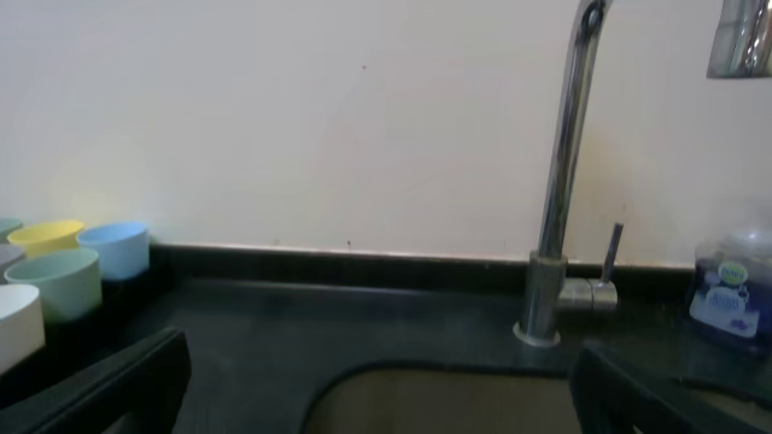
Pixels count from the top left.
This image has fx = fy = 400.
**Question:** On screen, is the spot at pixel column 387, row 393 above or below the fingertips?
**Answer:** Below.

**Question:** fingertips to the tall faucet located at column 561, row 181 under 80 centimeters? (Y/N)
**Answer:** Y.

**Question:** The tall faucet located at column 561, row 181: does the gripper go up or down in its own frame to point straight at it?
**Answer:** Down.

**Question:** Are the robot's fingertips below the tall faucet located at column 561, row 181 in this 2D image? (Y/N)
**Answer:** Y.

